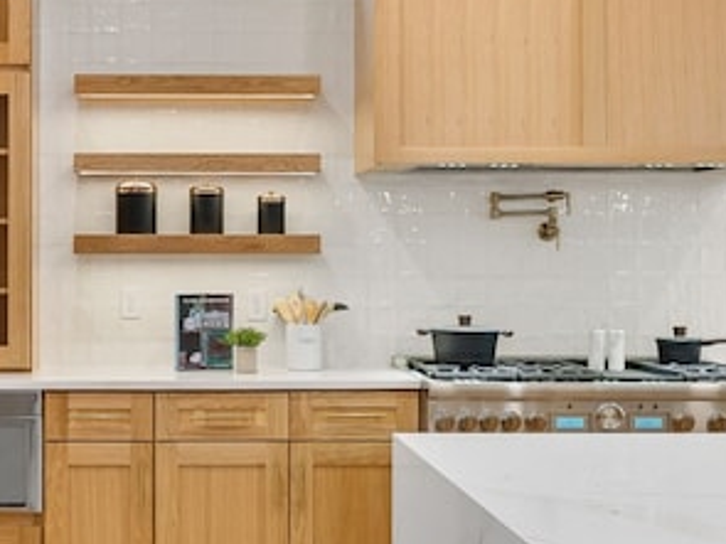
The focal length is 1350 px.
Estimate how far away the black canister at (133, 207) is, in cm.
494.9
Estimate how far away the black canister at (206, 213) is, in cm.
495.7
